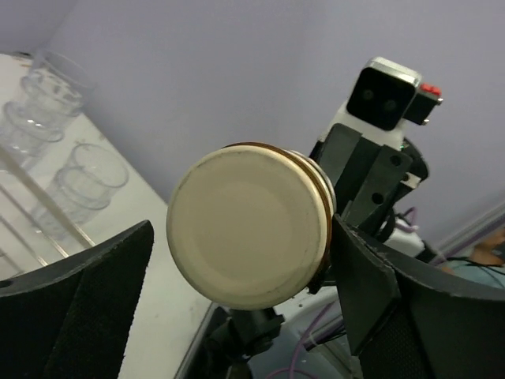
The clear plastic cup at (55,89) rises 18.8cm from the table.
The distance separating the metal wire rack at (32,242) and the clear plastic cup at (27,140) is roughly 15.0cm.
